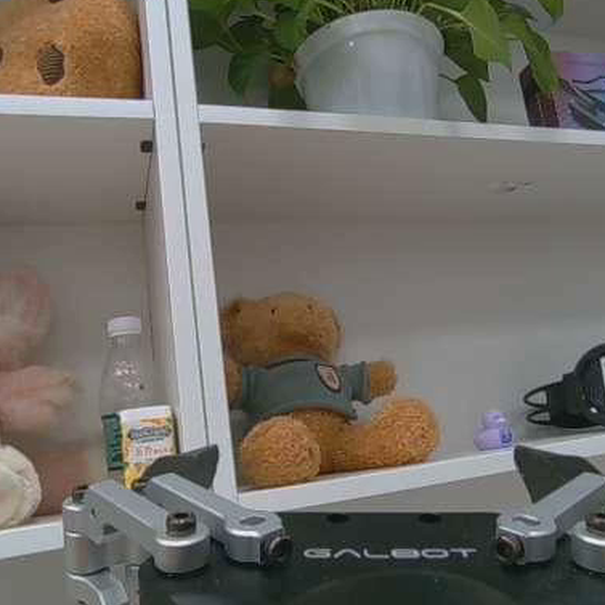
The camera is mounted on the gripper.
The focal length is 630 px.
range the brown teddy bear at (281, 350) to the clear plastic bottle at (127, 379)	167 millimeters.
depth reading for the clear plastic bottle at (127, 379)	600 millimeters.
